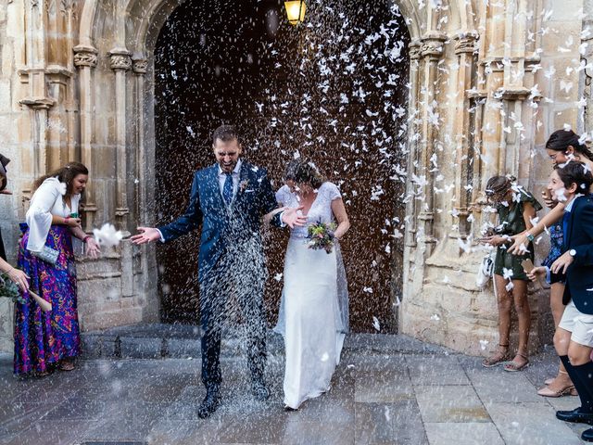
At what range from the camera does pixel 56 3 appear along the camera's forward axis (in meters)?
5.98

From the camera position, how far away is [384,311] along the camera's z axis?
25.3 feet

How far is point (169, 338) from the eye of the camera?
237 inches

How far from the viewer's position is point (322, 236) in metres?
4.57

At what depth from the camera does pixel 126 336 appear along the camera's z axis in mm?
6082

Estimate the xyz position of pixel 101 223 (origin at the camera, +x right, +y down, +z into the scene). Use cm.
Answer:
(-203, 1, 638)

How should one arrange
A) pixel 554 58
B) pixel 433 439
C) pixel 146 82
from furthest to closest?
1. pixel 146 82
2. pixel 554 58
3. pixel 433 439

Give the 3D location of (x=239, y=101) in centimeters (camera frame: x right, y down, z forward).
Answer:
(-73, -155, 786)

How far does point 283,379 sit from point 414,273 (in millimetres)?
1871

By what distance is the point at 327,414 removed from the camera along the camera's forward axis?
4348mm

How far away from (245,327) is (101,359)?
1.94m

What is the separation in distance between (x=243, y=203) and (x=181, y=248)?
3.40m

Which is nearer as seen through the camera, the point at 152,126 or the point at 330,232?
the point at 330,232

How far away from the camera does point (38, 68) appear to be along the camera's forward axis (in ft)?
19.5

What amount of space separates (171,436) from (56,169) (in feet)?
9.78

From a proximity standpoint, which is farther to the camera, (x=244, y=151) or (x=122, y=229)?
(x=244, y=151)

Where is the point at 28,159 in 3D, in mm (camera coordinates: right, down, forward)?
(-2645, -617, 6051)

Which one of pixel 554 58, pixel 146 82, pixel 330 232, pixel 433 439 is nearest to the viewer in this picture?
pixel 433 439

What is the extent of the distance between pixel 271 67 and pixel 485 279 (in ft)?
12.8

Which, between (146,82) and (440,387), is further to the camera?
(146,82)

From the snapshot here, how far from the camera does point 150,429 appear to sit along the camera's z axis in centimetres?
414

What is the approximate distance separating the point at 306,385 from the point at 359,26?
4.62 meters

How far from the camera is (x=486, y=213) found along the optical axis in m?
5.72
